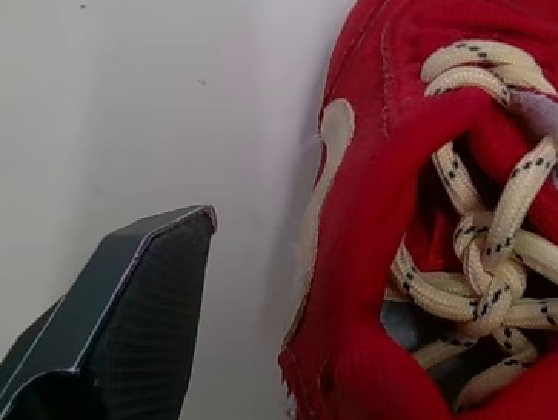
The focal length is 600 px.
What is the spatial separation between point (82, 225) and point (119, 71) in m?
0.044

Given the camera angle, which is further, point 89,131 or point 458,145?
point 89,131

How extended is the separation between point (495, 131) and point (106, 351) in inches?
2.53

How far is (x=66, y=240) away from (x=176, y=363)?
6.8 cm

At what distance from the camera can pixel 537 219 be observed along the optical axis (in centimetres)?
8.9

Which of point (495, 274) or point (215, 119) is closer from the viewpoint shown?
point (495, 274)

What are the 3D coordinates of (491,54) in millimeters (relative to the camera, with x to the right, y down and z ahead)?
(37, -28, 103)

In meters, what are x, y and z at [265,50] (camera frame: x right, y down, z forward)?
(-0.004, -0.043, 0.163)

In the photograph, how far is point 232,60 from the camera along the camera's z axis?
0.532 feet

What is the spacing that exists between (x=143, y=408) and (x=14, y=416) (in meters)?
0.017

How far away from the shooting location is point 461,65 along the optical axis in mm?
103

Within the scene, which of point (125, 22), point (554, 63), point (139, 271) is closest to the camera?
point (139, 271)

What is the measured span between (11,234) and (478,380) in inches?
4.29

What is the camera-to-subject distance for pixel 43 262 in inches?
5.56

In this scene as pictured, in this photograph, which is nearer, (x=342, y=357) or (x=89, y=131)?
(x=342, y=357)

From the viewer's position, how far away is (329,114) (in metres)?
0.124

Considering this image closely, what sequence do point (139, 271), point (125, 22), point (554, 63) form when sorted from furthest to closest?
point (125, 22) > point (554, 63) > point (139, 271)

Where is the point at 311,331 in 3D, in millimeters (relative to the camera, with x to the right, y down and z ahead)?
(5, 19, 94)

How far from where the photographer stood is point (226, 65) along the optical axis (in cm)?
16.2

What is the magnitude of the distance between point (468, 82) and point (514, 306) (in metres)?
0.037

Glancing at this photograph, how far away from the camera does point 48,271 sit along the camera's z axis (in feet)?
0.459

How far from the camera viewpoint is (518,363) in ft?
0.281

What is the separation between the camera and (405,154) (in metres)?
0.088
